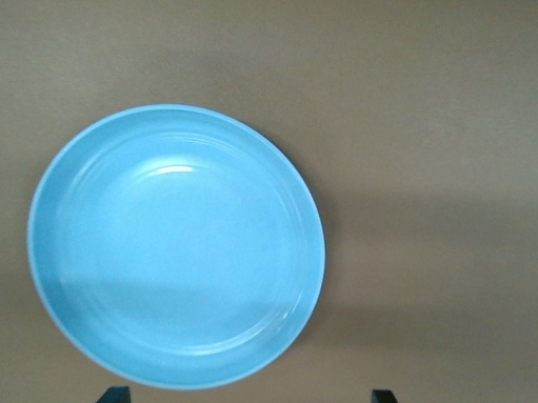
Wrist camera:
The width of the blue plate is 0.199 meters.
